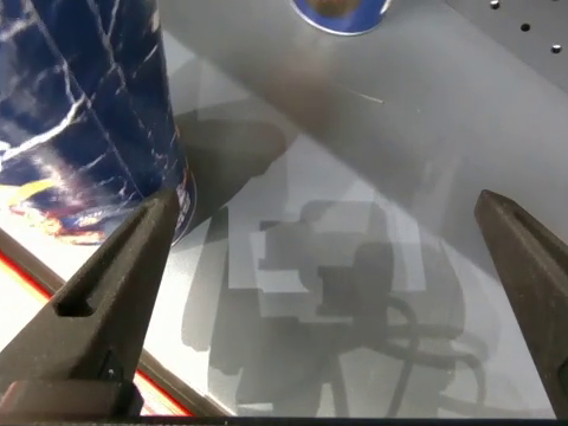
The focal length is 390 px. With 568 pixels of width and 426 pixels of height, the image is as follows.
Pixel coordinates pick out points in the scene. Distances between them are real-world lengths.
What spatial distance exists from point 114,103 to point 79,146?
0.01 m

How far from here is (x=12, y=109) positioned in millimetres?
76

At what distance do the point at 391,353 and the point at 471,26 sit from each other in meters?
0.25

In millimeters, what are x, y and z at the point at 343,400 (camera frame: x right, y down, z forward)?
(28, 86, 175)

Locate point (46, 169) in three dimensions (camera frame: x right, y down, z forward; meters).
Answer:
(-0.058, -0.011, 0.097)

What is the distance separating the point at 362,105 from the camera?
0.24 metres

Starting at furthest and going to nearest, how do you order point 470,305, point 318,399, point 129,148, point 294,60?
point 294,60 > point 470,305 > point 318,399 > point 129,148

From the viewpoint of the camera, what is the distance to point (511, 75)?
0.27 m

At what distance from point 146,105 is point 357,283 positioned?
13.7cm

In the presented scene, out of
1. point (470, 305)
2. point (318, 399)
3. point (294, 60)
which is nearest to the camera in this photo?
point (318, 399)

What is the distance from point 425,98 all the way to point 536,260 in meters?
0.19

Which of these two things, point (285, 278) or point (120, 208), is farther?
point (285, 278)

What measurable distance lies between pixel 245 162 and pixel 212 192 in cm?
2.5

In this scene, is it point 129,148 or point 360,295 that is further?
point 360,295

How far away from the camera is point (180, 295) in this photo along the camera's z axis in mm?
179

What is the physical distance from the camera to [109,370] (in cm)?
7.8

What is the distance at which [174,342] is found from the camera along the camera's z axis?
171 mm

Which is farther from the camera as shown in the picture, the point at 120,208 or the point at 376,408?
the point at 376,408

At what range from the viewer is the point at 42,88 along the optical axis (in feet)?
0.25

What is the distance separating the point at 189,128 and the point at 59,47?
14.1 cm

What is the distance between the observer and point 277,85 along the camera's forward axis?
0.23 m

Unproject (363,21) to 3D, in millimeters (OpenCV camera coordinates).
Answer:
(52, -123, 246)

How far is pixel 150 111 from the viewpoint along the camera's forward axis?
0.10 m
